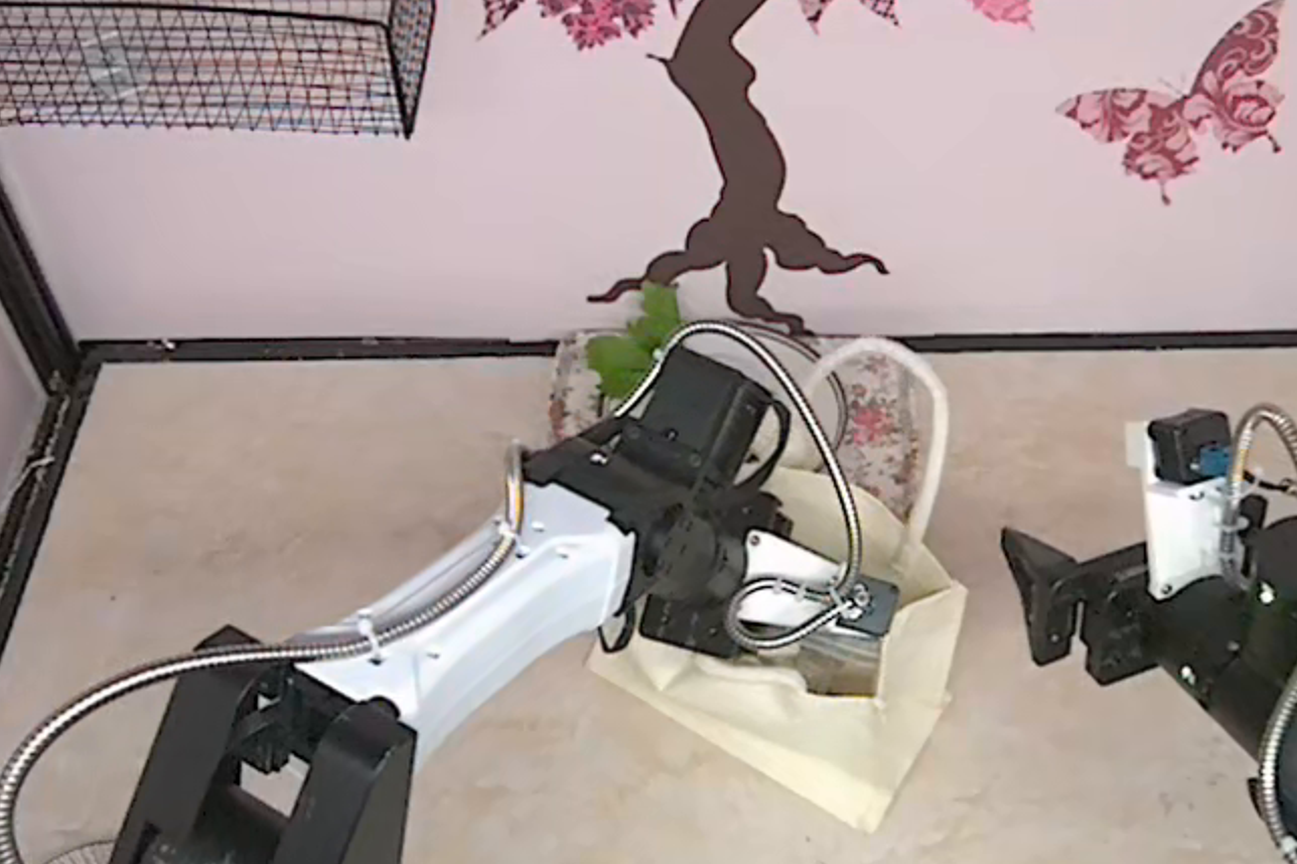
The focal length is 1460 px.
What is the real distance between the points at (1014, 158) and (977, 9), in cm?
14.5
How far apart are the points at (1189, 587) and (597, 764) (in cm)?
43.5
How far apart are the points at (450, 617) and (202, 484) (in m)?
0.636
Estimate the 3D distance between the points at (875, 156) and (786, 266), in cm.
12.3
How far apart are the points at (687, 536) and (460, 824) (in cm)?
34.7
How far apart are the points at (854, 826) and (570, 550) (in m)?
0.391
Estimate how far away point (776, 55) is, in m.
1.082
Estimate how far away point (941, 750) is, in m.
0.992
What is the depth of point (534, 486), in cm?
68.4
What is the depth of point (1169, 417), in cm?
71.8
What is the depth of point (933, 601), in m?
0.902
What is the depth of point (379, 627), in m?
0.559
